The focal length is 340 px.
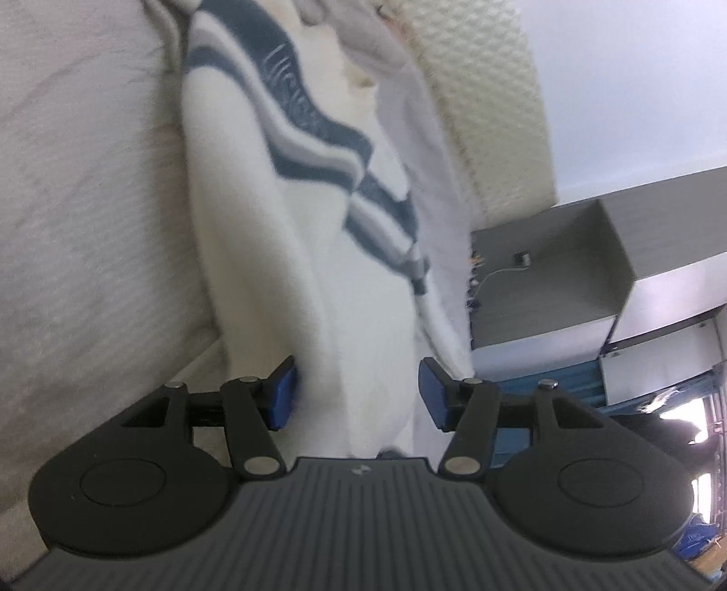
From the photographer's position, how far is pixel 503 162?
3.981ft

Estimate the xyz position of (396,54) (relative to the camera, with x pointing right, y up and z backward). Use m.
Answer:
(0.077, 0.523, -0.631)

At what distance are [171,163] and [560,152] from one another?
1.527 m

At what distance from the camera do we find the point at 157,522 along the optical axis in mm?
39

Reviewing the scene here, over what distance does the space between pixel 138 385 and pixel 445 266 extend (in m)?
0.933

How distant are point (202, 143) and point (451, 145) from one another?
3.833 feet

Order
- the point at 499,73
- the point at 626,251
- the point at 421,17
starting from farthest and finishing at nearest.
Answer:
the point at 626,251 → the point at 499,73 → the point at 421,17

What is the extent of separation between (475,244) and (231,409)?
166.7 centimetres

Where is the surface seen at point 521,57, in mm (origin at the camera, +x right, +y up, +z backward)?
(533, 771, -857)

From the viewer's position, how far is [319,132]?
381 millimetres

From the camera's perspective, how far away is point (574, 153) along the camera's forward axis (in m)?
1.226

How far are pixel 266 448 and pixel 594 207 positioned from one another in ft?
5.835

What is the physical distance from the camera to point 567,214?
4.631 feet

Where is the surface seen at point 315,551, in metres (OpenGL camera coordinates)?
(-0.007, -0.041, -0.041)

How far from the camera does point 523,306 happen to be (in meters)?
1.591

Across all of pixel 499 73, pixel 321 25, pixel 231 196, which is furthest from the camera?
pixel 499 73

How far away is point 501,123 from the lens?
107.3 cm

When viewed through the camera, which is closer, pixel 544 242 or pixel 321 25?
pixel 321 25

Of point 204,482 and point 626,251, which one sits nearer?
point 204,482

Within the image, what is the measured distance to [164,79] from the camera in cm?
20.2

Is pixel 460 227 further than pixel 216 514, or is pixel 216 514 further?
pixel 460 227

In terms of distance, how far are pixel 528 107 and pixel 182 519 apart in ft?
4.428

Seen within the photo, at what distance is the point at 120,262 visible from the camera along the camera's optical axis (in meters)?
0.163
